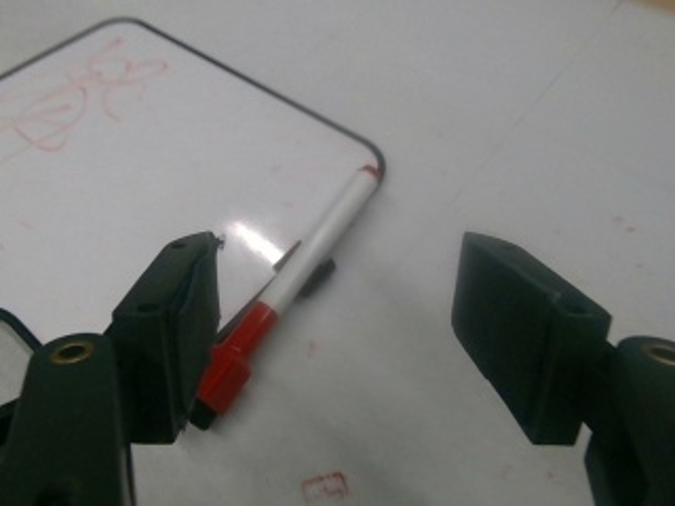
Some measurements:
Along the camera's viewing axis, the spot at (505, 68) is 0.26 m out.
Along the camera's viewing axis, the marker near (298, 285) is 0.17 m out.
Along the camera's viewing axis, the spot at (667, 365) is 0.07 m out.
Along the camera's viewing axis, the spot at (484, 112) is 0.24 m out.
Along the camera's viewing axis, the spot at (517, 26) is 0.29 m out.
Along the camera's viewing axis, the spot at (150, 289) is 0.08 m out.
